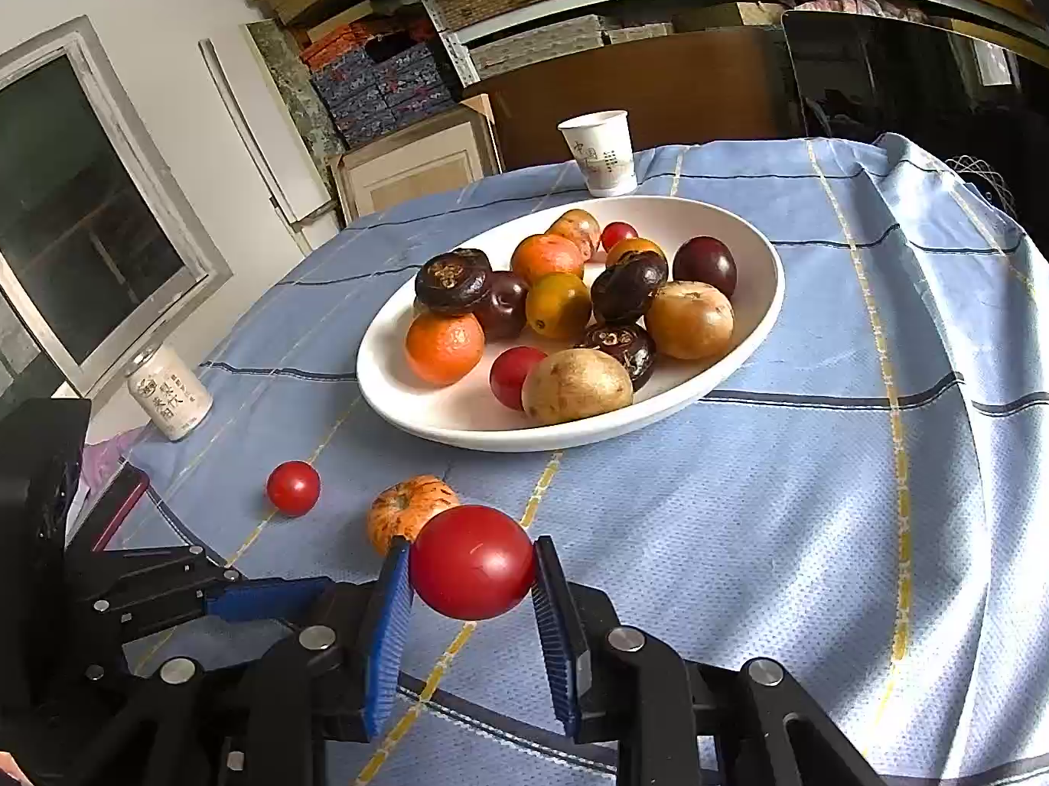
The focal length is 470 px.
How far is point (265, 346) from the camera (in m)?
0.483
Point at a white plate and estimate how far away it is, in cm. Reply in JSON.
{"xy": [464, 415], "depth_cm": 24.6}
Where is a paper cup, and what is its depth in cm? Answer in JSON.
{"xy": [600, 142], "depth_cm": 38.6}
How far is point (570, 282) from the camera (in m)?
0.245
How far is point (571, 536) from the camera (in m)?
0.184
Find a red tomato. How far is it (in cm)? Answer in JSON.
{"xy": [472, 557], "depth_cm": 10.7}
